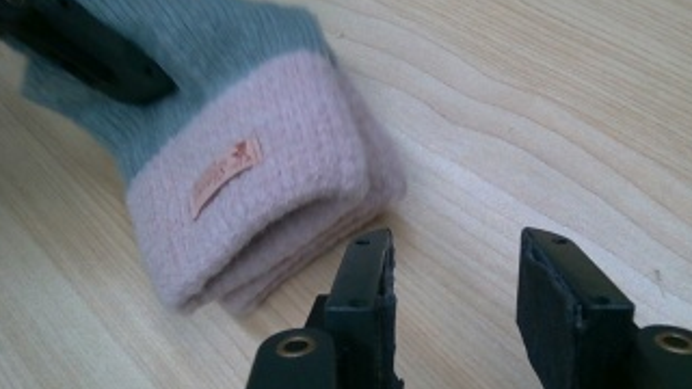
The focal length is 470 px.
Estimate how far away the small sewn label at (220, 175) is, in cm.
15.1
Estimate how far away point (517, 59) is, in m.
0.200
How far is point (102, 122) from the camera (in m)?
0.171
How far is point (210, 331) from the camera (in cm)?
16.5
